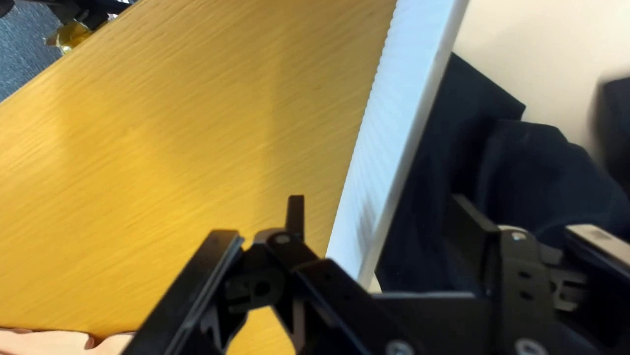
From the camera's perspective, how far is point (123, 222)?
32.4 centimetres

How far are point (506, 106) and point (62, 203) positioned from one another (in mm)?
377

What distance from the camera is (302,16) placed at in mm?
255

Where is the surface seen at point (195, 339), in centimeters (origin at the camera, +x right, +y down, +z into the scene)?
(-2.7, 3.6, 8.0)

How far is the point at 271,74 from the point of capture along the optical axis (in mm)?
271

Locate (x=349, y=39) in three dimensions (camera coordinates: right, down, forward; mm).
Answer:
(25, -99, 259)

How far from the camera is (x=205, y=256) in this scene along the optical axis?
10.7cm

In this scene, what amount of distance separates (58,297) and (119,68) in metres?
0.241

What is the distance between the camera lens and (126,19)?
0.862ft

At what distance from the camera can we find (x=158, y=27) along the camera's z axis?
263 millimetres

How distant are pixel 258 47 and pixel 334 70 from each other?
0.192 feet

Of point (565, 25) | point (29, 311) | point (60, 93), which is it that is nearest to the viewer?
point (565, 25)

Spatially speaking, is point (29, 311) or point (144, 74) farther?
point (29, 311)

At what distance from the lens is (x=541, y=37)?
0.830ft

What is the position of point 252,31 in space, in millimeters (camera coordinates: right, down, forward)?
(-45, -106, 261)

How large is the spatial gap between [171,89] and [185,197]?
0.091 metres

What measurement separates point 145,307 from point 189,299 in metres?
0.316

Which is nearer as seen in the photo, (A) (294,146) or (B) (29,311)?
(A) (294,146)

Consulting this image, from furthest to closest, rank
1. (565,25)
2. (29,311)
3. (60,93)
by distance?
(29,311), (60,93), (565,25)

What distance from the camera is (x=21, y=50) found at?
40.15 inches

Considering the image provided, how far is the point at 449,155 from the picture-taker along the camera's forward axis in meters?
0.282

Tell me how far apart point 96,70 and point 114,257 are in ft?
0.554
